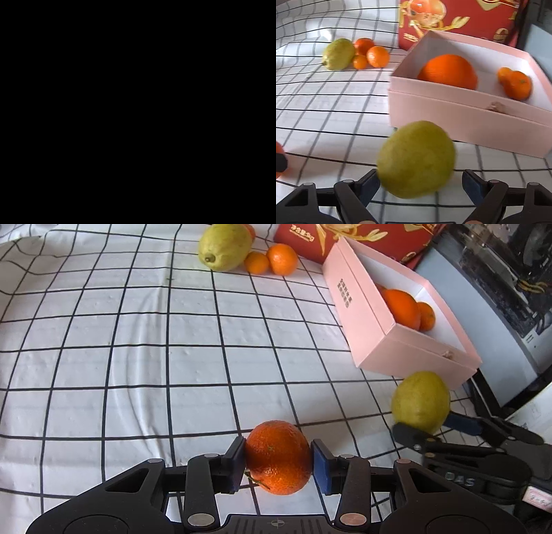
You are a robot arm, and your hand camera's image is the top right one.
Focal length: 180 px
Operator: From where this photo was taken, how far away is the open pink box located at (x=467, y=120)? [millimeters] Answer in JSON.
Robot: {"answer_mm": 179}
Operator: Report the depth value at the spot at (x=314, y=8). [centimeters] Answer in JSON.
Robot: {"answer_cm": 39.2}
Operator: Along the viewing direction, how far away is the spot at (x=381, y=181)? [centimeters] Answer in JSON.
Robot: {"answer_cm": 11.6}
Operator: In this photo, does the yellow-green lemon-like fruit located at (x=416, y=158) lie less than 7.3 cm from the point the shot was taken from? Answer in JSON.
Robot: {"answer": false}
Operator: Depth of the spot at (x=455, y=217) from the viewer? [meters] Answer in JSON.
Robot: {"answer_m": 0.134}
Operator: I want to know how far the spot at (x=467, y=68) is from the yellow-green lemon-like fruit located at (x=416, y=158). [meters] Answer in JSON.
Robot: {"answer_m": 0.142}
